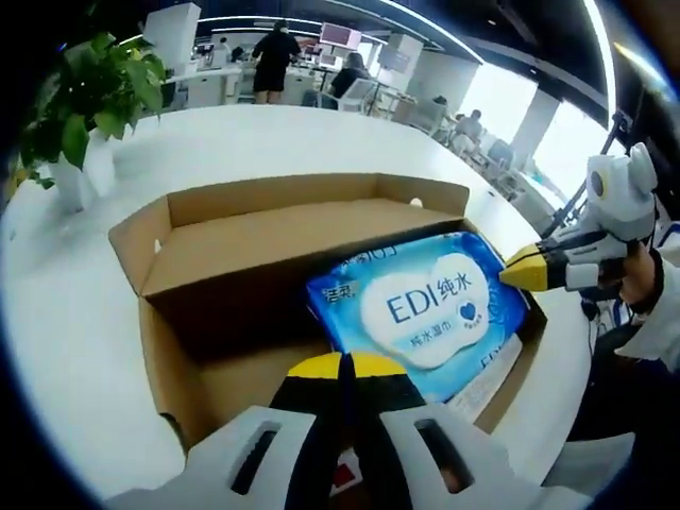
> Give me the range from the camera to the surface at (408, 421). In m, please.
0.053 m.
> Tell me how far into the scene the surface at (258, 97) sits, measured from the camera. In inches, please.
74.5 in.
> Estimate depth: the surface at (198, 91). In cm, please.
163.7 cm.
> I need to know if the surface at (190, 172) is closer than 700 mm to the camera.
Yes.
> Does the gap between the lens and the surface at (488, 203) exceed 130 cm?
No.
